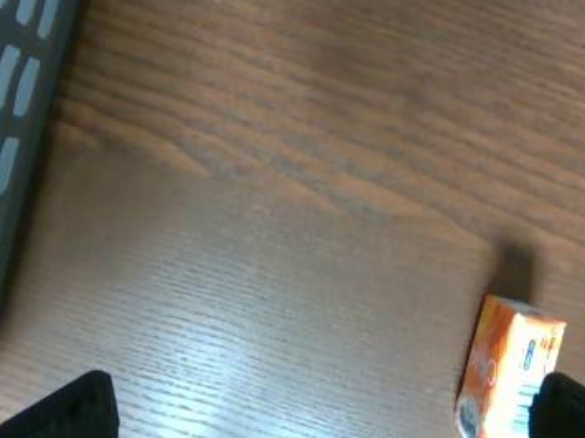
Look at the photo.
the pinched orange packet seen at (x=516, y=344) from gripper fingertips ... 0.18 m
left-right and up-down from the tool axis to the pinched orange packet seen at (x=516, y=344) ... 0.09 m to the right / 0.09 m down
